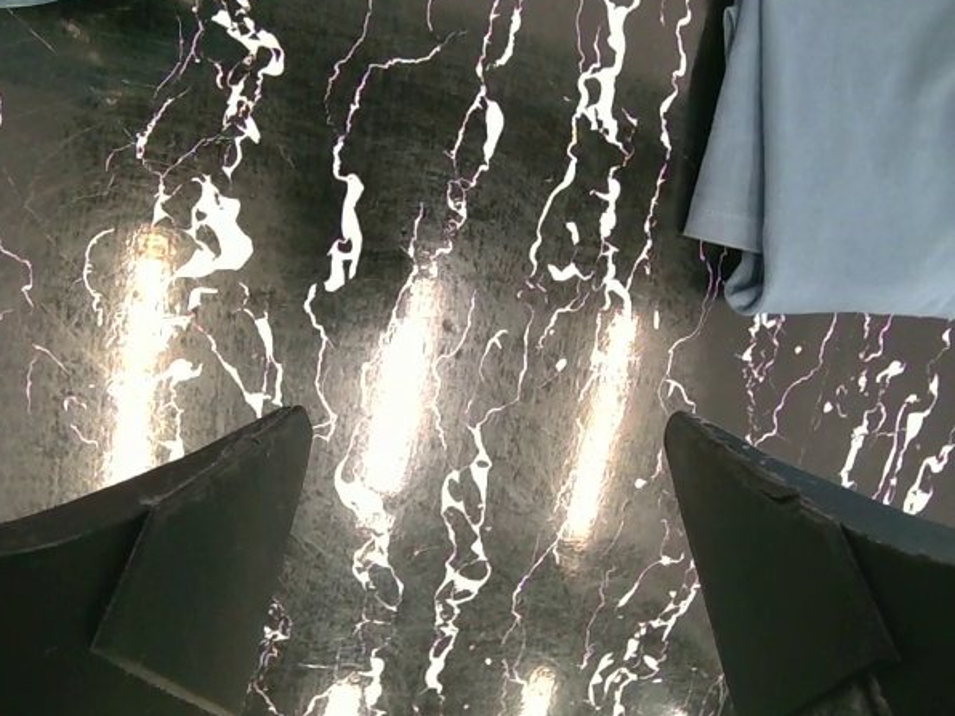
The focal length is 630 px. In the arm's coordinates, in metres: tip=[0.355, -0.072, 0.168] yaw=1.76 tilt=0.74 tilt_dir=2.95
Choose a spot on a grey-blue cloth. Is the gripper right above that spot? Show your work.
Grey-blue cloth: pixel (854, 168)
Where the gripper would land: (384, 324)
Offset right in the picture ≈ 0.236 m
Offset up in the picture ≈ 0.078 m
Picture right, in the arm's axes = (cos(yaw), sin(yaw)) = (cos(1.76), sin(1.76)) = (-0.188, 0.982)
Picture up, in the arm's axes = (-sin(yaw), cos(yaw)) = (-0.982, -0.188)
Move = offset right · picture right + offset up · picture up = 0.236 · (-0.188, 0.982) + 0.078 · (-0.982, -0.188) = (-0.121, 0.217) m
Goal = tip + move = (0.355, -0.072) + (-0.121, 0.217) = (0.234, 0.145) m
Length of the move = √((-0.121)² + 0.217²) = 0.248 m
Lined up (within 0.02 m)? 0.248 ≥ 0.02, so no
